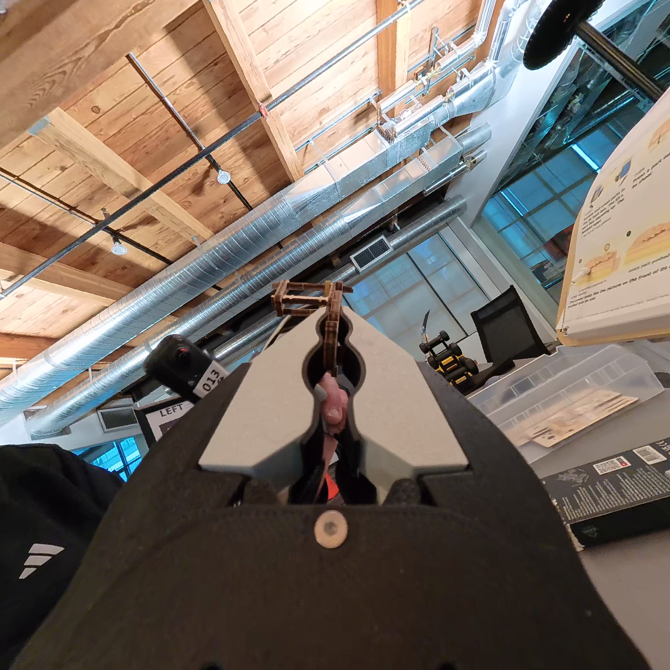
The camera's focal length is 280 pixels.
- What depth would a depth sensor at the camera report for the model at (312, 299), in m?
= 0.17
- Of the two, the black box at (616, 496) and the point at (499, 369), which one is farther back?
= point at (499, 369)
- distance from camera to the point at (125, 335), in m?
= 3.28
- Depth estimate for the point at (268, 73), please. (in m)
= 2.29
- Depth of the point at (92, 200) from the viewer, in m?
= 2.43
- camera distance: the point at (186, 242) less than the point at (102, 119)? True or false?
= False.
